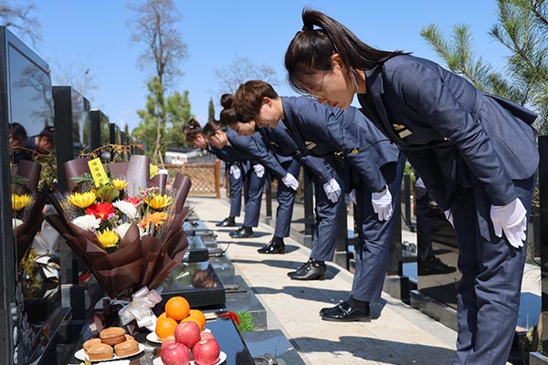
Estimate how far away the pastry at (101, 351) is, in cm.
191.4
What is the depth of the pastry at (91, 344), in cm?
195.7
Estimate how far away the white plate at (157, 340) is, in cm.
214.6
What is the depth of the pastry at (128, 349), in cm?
196.7
